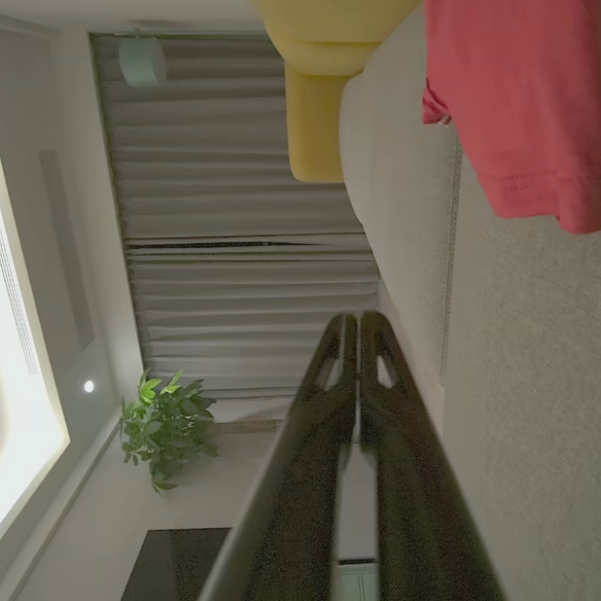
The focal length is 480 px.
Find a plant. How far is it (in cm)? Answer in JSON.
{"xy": [164, 419], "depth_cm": 335.4}
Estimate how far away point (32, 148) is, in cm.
305.2
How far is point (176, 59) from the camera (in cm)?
334.3
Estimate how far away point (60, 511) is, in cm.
302.2
